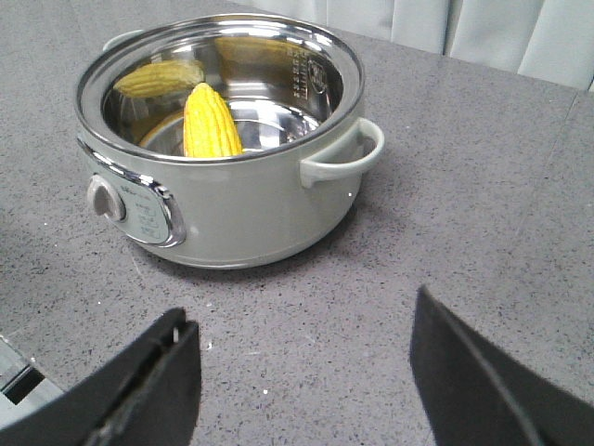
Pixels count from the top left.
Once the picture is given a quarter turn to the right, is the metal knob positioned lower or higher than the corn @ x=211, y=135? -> higher
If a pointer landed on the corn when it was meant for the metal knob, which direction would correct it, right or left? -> left
